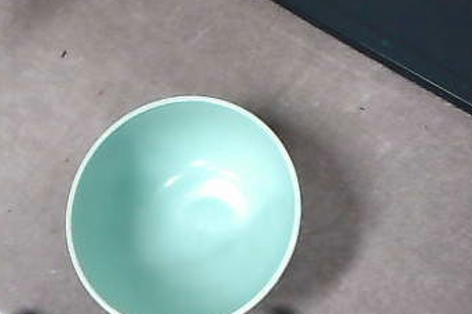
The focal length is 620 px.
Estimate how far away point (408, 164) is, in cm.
32.7
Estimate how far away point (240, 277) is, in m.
0.32
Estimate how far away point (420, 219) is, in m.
0.32
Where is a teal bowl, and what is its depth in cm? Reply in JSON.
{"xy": [182, 214], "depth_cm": 35.6}
